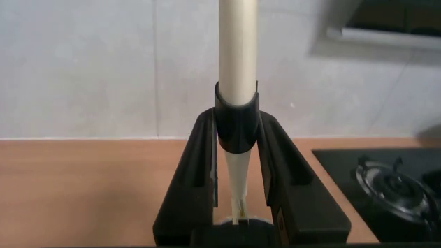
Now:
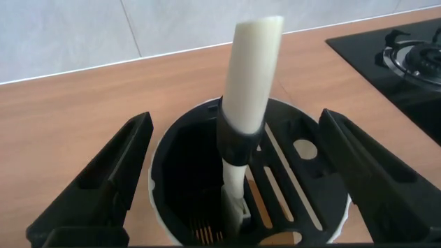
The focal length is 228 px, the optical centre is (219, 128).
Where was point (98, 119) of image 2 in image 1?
[113, 191]
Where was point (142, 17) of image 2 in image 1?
[169, 108]
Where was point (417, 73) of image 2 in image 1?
[382, 194]
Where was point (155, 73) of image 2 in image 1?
[168, 154]
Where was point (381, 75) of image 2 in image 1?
[355, 190]
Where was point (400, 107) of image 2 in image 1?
[369, 225]
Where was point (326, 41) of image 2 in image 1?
[312, 151]
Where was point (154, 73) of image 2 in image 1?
[167, 154]
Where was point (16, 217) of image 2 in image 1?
out of view
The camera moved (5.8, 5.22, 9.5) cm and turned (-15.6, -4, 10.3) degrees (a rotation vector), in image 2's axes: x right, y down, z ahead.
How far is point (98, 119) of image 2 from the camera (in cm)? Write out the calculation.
Same point in image 1: (113, 191)
Lens distortion: small
Without the rotation = (113, 191) rotated by (15.6, 4, -10.3) degrees = (143, 142)
Disparity in x = 143 − 98 = 45 px
Pixels from centre = 143 − 219 = -76 px
Depth = (focal length × move right − pixels from centre × move ahead) / disparity = (228 × 5.8 − (-76) × 9.5) / 45 = (1322.4 − (-722)) / 45 = 2044.4 / 45 = 45.4 cm
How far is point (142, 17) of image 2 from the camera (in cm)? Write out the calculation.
Same point in image 1: (169, 108)
Lens distortion: small
Without the rotation = (169, 108) rotated by (15.6, 4, -10.3) degrees = (174, 52)
Disparity in y = 52 − 17 = 35 px
Pixels from centre = 52 − 128 = -76 px
Depth = (focal length × move down − pixels from centre × move ahead) / disparity = (228 × 5.22 − (-76) × 9.5) / 35 = (1190.16 − (-722)) / 35 = 1912.16 / 35 = 54.6 cm
